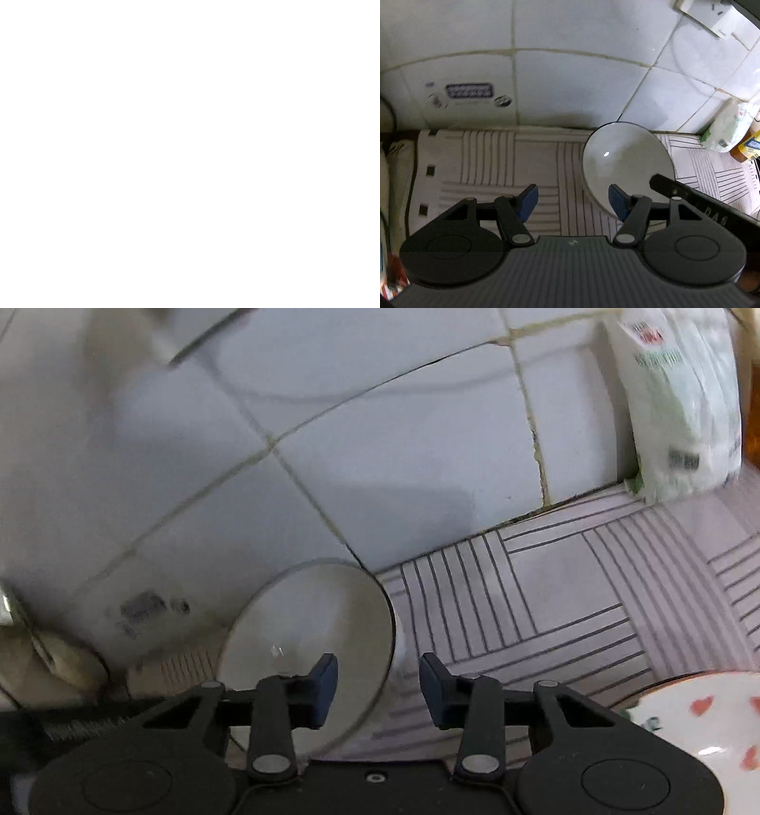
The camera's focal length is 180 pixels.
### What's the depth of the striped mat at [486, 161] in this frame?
~20.4 centimeters

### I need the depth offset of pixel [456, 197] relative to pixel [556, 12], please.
~6.0 centimeters

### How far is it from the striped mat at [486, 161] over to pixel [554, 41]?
~16.0 centimeters

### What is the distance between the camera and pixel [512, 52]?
~14.5 centimeters

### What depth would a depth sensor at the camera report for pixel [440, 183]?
~17.5 centimeters

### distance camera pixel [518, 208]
~8.9 centimeters

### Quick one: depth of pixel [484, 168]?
~19.9 centimeters

